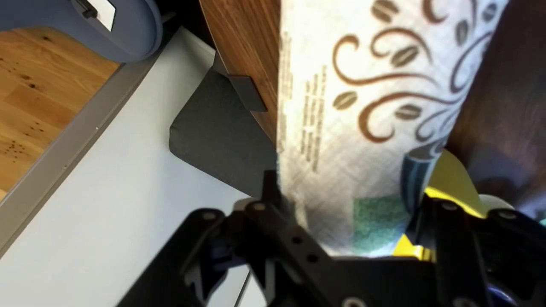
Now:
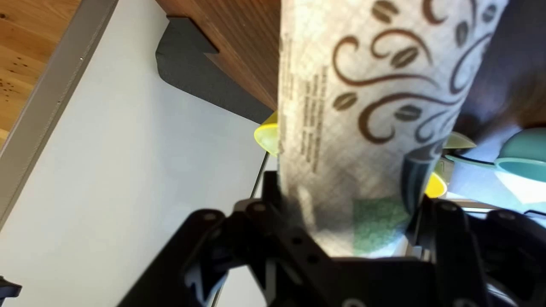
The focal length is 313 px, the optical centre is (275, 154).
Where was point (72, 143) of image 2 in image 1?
[70, 208]
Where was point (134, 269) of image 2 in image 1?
out of view
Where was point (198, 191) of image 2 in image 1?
hidden
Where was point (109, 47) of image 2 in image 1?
[126, 119]
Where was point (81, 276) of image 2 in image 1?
out of view
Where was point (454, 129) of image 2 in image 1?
[491, 193]
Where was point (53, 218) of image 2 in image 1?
[30, 290]
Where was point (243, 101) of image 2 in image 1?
[248, 177]
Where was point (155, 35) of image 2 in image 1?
[173, 111]
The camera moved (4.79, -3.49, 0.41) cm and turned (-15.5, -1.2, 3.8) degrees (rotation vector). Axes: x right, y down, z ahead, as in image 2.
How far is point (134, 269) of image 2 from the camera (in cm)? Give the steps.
Same point in image 1: out of view, so can't triangulate
Depth ~ 145.6 cm
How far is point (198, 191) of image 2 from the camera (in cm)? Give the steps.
Same point in image 1: hidden, so can't triangulate
Depth ~ 156.7 cm
